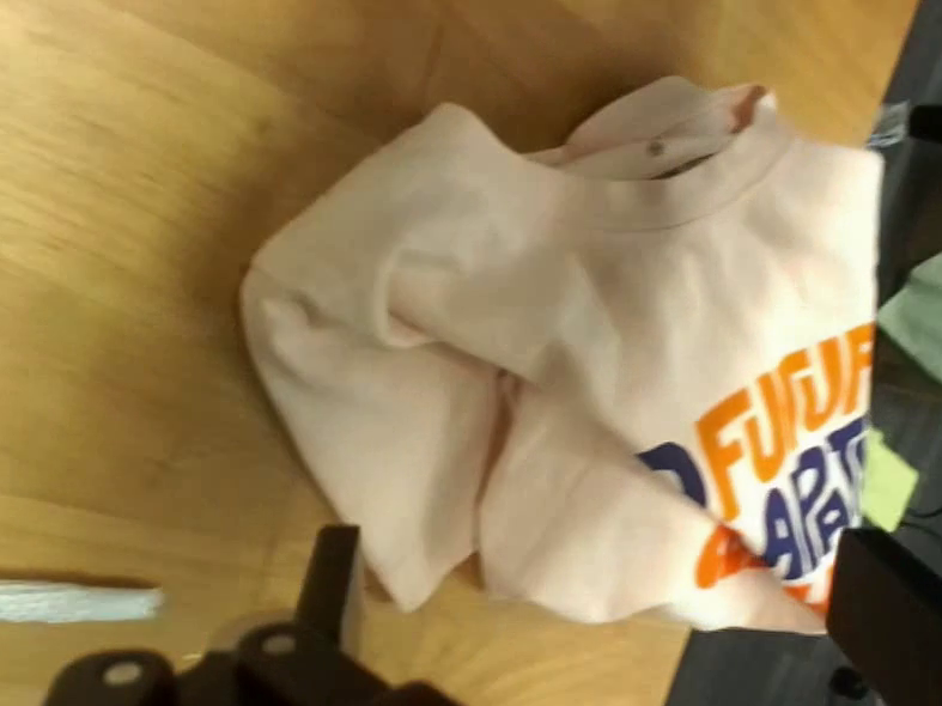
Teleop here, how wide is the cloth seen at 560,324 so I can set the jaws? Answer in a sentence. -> It measures about 22.8 cm.
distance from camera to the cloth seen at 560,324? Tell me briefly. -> 28.8 cm, roughly.
